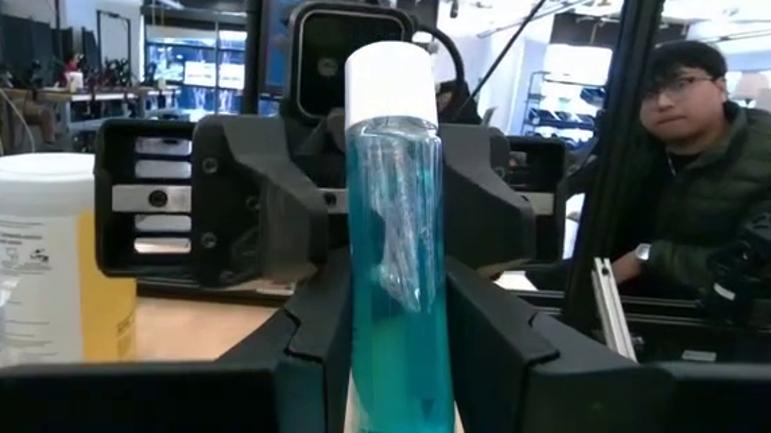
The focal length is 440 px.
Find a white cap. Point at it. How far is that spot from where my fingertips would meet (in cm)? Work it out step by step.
Where the fingertips would meet: pixel (393, 271), depth ≈ 11.0 cm
White cap: pixel (390, 66), depth ≈ 10.1 cm
Forward = object depth − fingertip depth = 10.1 − 11.0 = -0.9 cm
Right of the fingertips ≈ -0.1 cm
Down from the fingertips ≈ -4.9 cm
Straight-line distance = √(forward² + right² + down²) = √((-0.9)² + (-0.1)² + (-4.9)²) = 5.0 cm
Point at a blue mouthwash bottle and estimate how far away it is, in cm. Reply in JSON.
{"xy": [401, 399], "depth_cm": 8.6}
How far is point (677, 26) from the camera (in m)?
4.57
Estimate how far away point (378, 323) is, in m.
0.09
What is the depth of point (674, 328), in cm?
59.9
